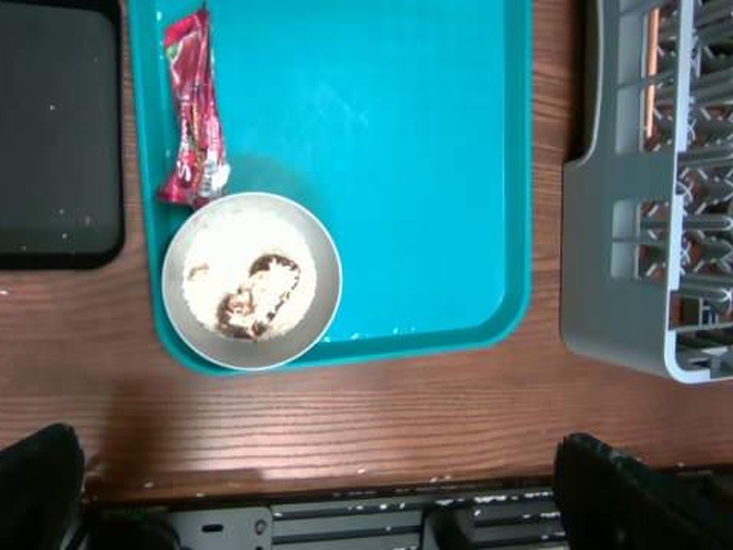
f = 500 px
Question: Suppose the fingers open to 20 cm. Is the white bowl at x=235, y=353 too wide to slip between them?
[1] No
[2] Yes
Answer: 1

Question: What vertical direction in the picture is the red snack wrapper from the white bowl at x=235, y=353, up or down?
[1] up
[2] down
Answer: 1

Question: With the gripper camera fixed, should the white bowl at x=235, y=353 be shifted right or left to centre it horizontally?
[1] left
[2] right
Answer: 2

